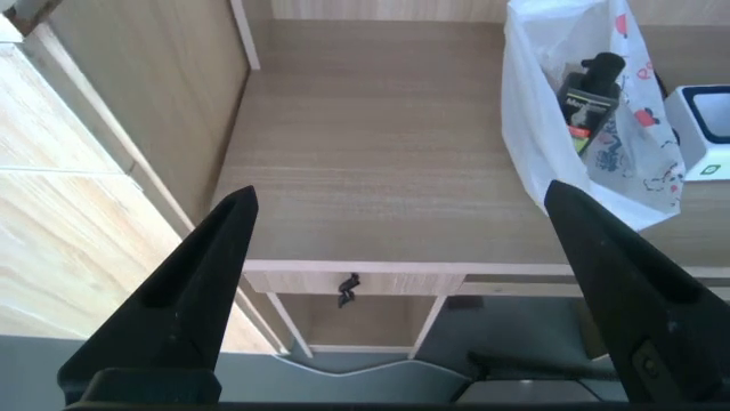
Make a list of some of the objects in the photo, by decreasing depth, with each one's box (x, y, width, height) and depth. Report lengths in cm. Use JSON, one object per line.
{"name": "wooden drawer", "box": [268, 293, 178, 65], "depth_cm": 96.1}
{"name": "wooden cabinet", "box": [0, 0, 730, 357], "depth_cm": 50.5}
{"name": "wooden drawer", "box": [245, 272, 219, 24], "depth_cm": 49.8}
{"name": "white box", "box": [665, 86, 65, 94], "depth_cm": 45.2}
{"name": "white plastic bag", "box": [502, 0, 182, 231], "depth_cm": 44.2}
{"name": "black bottle", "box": [558, 53, 67, 102], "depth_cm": 42.4}

